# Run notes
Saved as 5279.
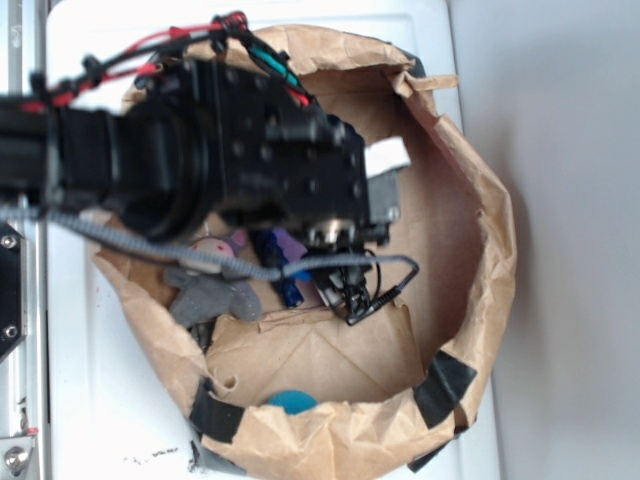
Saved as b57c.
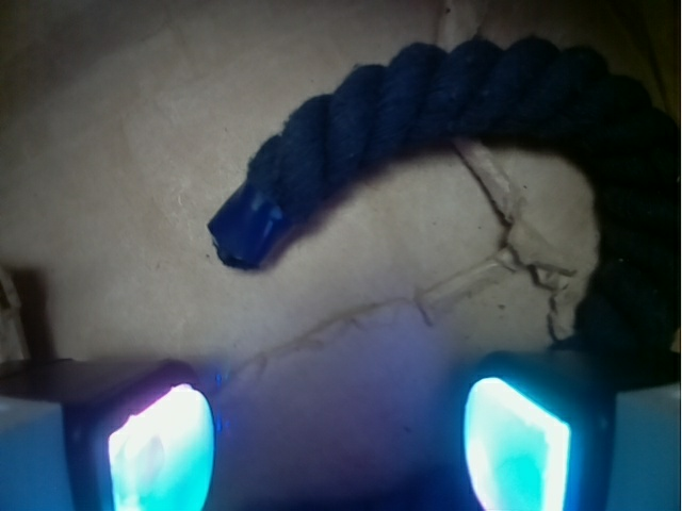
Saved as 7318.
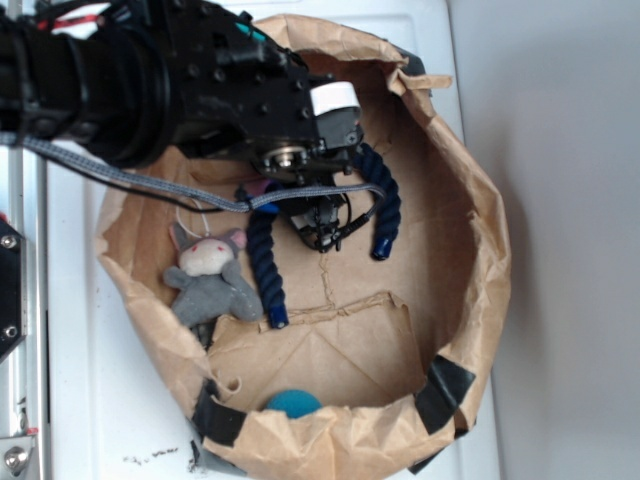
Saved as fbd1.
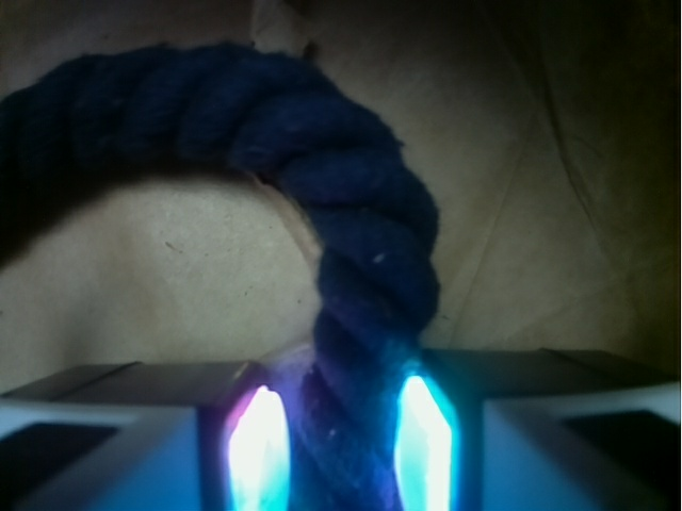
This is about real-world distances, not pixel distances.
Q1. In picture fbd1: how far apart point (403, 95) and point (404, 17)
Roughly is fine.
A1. 15 mm

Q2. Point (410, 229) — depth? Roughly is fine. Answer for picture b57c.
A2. 74 mm

